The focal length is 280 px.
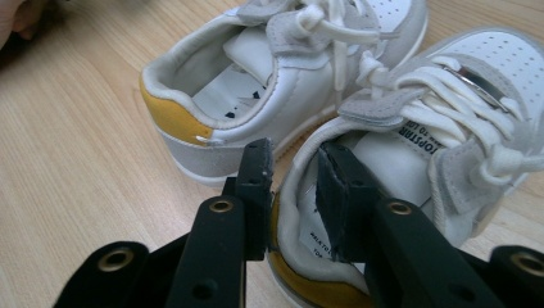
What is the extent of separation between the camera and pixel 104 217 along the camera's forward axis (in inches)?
6.57

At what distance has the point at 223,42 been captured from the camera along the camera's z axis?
140mm

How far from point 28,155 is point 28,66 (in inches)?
3.33

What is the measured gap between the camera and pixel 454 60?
103mm

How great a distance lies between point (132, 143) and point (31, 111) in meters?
0.096

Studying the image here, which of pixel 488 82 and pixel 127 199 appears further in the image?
pixel 127 199

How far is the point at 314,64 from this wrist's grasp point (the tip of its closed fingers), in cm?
4.5

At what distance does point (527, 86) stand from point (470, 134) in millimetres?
40

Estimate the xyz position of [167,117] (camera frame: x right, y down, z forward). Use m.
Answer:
(-0.043, -0.015, 0.114)

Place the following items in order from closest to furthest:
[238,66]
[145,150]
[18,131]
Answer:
1. [238,66]
2. [145,150]
3. [18,131]

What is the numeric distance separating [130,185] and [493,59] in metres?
0.198

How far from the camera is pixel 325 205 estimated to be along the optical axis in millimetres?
91

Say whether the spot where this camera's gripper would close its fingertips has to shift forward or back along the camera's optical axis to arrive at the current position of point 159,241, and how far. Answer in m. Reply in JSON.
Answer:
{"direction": "forward", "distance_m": 0.044}

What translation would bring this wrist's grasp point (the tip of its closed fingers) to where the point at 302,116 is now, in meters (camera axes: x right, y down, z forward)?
(0.004, -0.023, 0.007)

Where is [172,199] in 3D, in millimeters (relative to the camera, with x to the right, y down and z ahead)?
(-58, 27, 163)

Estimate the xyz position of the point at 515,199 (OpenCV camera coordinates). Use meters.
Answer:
(0.118, 0.022, 0.134)

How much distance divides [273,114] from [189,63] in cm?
5.8

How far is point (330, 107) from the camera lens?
0.430 feet

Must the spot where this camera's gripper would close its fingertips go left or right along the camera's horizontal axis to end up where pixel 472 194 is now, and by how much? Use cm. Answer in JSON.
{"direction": "right", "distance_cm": 5.0}

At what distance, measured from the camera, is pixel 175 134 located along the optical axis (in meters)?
0.117

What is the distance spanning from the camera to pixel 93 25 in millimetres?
230

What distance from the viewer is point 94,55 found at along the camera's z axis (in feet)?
0.713

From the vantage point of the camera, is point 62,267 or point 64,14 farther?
point 64,14

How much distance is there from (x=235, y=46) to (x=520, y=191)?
0.510 ft

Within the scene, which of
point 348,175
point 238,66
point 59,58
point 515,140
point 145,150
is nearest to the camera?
point 348,175

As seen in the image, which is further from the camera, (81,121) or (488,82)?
(81,121)

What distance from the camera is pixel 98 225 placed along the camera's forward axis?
16.6cm
